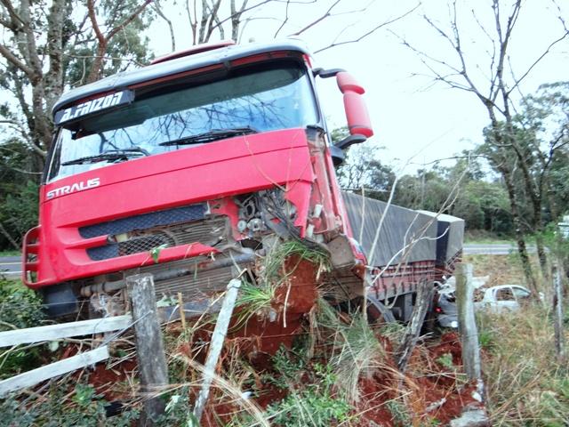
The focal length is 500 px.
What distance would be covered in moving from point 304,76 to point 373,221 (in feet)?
7.57

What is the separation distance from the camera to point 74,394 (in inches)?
138

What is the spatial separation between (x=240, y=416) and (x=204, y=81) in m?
2.79

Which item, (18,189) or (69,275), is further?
(18,189)

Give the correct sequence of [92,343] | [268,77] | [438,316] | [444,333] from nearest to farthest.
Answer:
1. [92,343]
2. [268,77]
3. [444,333]
4. [438,316]

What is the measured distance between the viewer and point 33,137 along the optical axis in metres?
11.4

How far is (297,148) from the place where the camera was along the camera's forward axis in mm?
3828

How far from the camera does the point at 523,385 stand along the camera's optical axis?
4523 mm

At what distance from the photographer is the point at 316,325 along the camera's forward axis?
154 inches

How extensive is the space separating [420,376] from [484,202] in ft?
29.7

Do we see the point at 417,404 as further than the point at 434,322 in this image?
No

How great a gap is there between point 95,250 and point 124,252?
275 millimetres

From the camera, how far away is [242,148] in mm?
3885

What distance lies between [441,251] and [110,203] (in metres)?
6.04

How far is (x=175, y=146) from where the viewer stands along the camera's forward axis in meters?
4.20

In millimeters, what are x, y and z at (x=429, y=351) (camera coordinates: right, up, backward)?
(1505, -1431, -5199)

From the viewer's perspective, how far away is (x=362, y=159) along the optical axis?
908cm

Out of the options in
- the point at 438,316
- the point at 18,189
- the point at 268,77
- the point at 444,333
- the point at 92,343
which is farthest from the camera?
the point at 18,189

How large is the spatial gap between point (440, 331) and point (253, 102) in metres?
4.64

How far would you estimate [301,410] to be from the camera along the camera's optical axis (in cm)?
338

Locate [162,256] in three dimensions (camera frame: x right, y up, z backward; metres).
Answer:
(-0.93, -0.33, -3.83)

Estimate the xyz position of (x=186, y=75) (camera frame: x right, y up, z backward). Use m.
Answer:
(-0.85, 1.20, -4.36)

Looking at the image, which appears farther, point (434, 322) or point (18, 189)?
point (18, 189)
